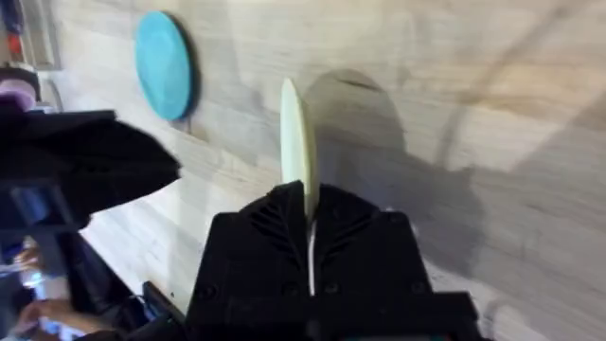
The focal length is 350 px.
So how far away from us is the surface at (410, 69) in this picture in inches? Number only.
8.1
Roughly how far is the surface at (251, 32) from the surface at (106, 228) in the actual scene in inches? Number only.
21.9
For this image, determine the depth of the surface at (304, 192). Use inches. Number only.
6.9
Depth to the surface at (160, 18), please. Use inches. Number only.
14.0
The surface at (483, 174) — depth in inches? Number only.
7.7
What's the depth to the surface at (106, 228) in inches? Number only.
26.1
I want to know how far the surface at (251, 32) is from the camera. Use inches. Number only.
11.3
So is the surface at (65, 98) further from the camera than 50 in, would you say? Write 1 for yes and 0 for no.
0
